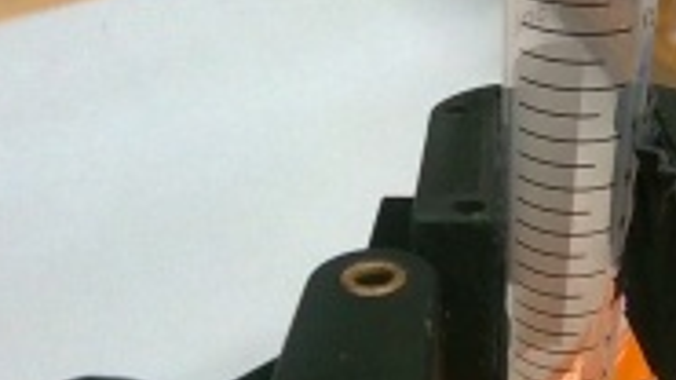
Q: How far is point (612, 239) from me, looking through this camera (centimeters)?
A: About 8.2 cm
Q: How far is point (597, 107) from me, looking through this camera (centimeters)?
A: About 7.1 cm
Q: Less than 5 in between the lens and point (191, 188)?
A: Nope
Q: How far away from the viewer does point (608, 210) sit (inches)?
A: About 3.1 in
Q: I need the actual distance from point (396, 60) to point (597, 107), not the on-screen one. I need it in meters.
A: About 0.250 m
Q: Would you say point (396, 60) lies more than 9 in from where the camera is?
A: Yep
